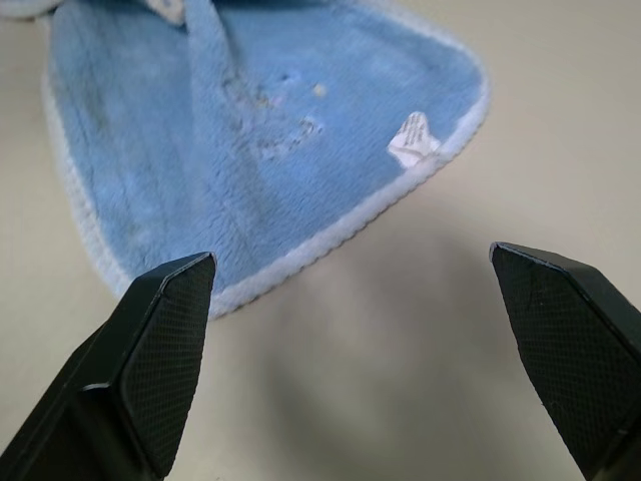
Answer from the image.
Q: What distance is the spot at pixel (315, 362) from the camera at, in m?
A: 0.125 m
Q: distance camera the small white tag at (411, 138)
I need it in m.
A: 0.175 m
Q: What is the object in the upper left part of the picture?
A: It is a soft blue cloth with a white border.
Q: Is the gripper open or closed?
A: The gripper is open, with a wide gap between its fingers.
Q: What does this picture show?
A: Two black gripper fingers are held above a pale surface, with a fuzzy blue cloth edged in white lying near the top left.
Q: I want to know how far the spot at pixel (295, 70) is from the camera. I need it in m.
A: 0.198 m
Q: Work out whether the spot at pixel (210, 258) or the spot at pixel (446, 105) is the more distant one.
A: The spot at pixel (446, 105)
